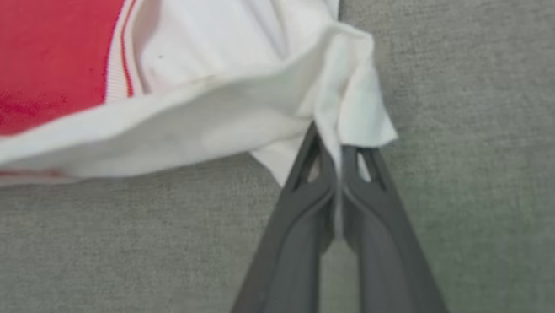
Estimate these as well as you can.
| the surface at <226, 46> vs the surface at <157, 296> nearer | the surface at <226, 46> |
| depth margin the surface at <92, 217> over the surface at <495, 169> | 4.3 cm |
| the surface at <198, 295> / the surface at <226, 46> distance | 8.2 cm |
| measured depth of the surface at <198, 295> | 14.6 cm |
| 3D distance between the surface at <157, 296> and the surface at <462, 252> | 10.0 cm |
